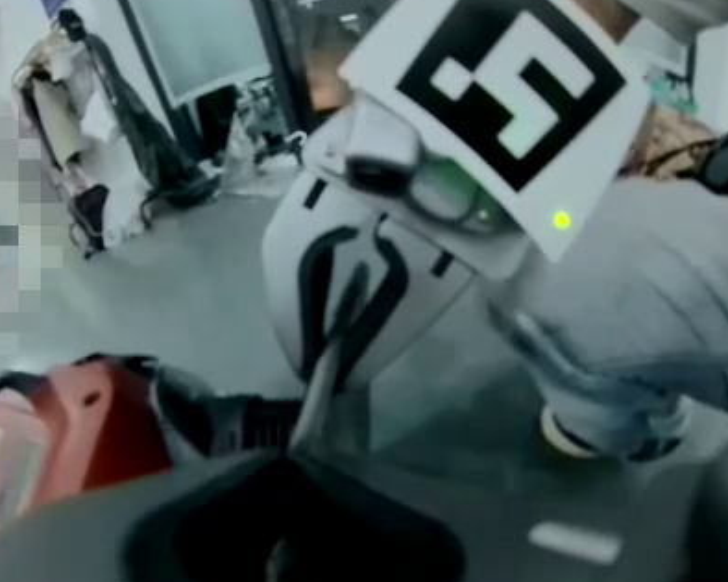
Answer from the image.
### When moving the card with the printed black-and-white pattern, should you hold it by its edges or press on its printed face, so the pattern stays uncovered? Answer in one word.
Edges

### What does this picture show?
A wrist or gripper camera view of a white device with a black-and-white square marker on top, with a person in grey clothing beside it and a red object at the lower left.

### how far between the surface at (x=85, y=82) and the point at (x=315, y=392)
228.7 centimeters

### Check which of the surface at (x=250, y=191) and the point at (x=315, y=392) is farther from the camera.
the surface at (x=250, y=191)

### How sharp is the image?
It is soft and blurry, with smeared detail across much of the scene.

